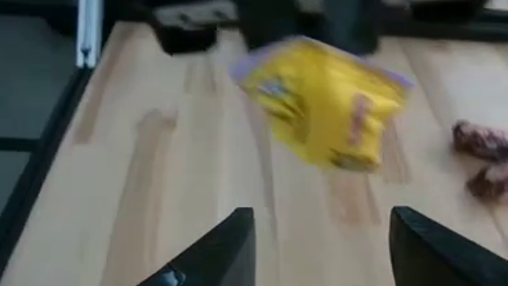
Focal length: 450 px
wrist cam: the yellow packet above or below the jaws' center line, how far
Answer:
Up: 1.4 centimeters.
What is the depth gap between the gripper fingertips and the yellow packet, along the approach direction only?
Answer:
8.0 centimeters.
